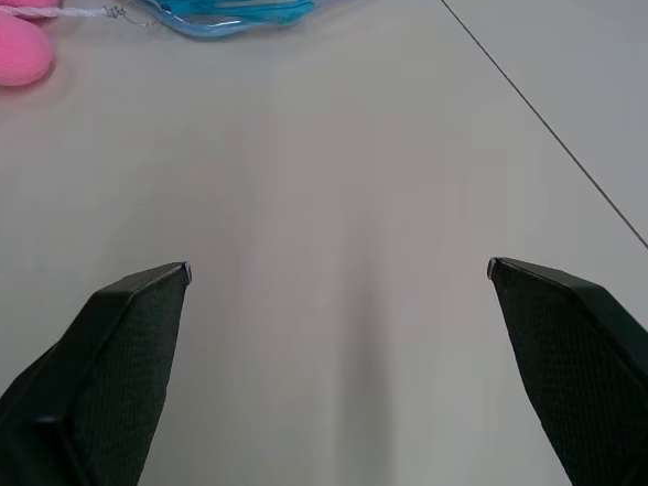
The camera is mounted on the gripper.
camera-to-point 126,40 distance: 9 inches
camera-to-point 401,396 distance: 6 inches
camera-to-point 177,28 distance: 9 inches
camera-to-point 306,7 distance: 10 inches
camera-to-point 569,400 distance: 3 inches
